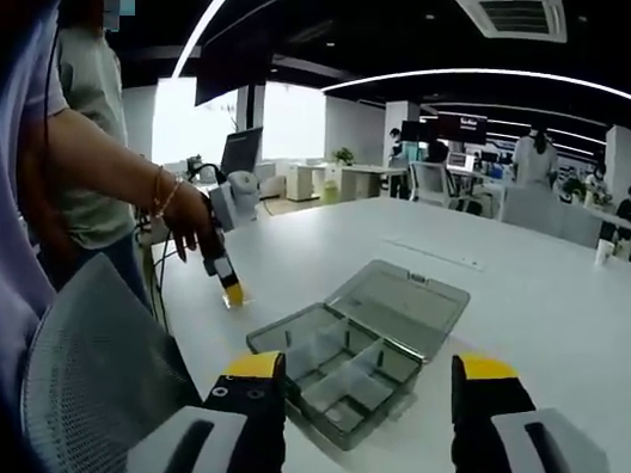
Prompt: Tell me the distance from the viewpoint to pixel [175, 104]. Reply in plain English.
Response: From the lens, pixel [175, 104] is about 3.33 meters away.

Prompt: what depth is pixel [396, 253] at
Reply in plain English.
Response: In this image, the depth of pixel [396, 253] is roughly 0.60 meters.

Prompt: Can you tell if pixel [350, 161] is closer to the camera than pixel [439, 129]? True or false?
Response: False.

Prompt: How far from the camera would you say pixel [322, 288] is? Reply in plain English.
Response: The distance from the camera to pixel [322, 288] is 0.46 meters.

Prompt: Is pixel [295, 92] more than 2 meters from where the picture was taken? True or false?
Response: True.

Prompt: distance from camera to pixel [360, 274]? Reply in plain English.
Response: Relative to the camera, pixel [360, 274] sits at a depth of 0.38 meters.

